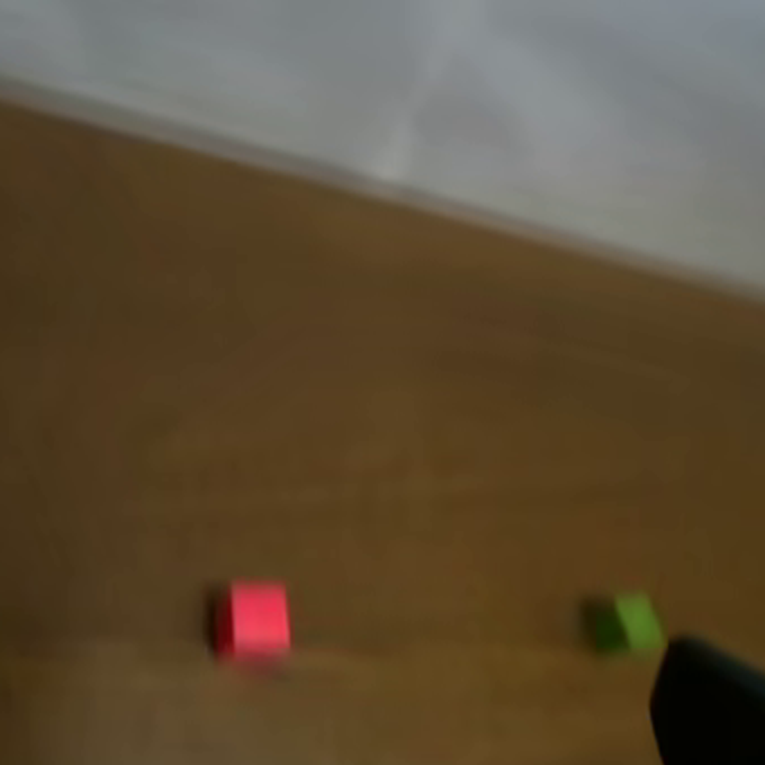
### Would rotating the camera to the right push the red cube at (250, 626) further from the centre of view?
Yes

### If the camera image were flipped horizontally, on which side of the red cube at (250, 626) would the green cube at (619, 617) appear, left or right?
Left

